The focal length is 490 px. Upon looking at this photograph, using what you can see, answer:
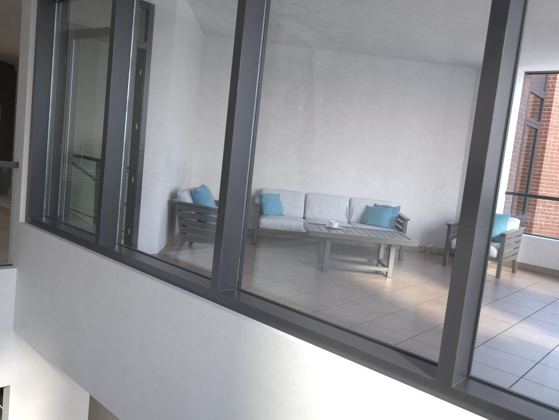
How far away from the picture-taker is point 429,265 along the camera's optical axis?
185 centimetres

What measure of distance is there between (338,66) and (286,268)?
0.96 m

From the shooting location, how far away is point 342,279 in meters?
2.12

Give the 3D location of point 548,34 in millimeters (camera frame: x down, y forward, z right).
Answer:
(-567, 1580, 873)

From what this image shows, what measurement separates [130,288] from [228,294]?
0.81 m

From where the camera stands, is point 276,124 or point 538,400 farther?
point 276,124

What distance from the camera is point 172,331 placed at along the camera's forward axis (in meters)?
2.67

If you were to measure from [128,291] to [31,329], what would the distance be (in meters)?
1.56

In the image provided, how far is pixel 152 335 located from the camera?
2802mm

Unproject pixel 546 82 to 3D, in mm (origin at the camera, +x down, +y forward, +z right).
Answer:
(-413, 1585, 869)

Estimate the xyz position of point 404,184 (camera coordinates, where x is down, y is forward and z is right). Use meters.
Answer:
(-0.10, 1.92, 0.49)

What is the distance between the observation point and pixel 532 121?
1612 millimetres

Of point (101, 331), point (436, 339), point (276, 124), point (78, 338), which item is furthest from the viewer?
point (78, 338)

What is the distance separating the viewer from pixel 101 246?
3285 millimetres

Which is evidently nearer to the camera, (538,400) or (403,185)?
(538,400)

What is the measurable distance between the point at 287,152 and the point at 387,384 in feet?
3.69

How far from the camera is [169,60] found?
117 inches

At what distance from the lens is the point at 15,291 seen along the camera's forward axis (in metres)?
4.19

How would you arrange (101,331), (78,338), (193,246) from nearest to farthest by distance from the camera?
1. (193,246)
2. (101,331)
3. (78,338)

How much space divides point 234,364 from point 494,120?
61.8 inches

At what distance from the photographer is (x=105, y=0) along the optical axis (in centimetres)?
348

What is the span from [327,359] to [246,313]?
1.73 ft

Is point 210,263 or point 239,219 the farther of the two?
point 210,263
